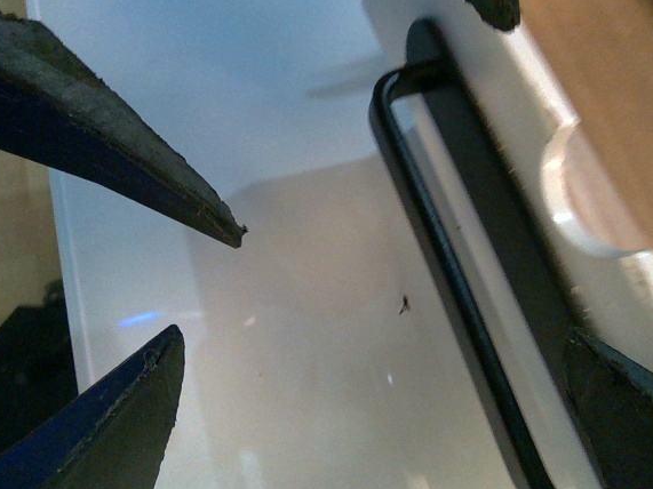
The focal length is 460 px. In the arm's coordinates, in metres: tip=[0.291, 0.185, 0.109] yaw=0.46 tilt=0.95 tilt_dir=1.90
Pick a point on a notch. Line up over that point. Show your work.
Notch: at (584, 200)
Where the gripper would land: (286, 404)
Gap right in the picture ≈ 0.119 m
Gap up in the picture ≈ 0.080 m
Picture right, in the arm's axes = (cos(yaw), sin(yaw)) = (cos(0.46), sin(0.46)) = (0.896, 0.444)
Picture up, in the arm's axes = (-sin(yaw), cos(yaw)) = (-0.444, 0.896)
Move = gap right × picture right + gap up × picture up = 0.119 × (0.896, 0.444) + 0.080 × (-0.444, 0.896) = (0.071, 0.125) m
New position = tip + move = (0.291, 0.185) + (0.071, 0.125) = (0.362, 0.310) m
Distance to move = √(0.071² + 0.125²) = 0.144 m
Already lined up (within 0.02 m)? 0.144 ≥ 0.02, so no
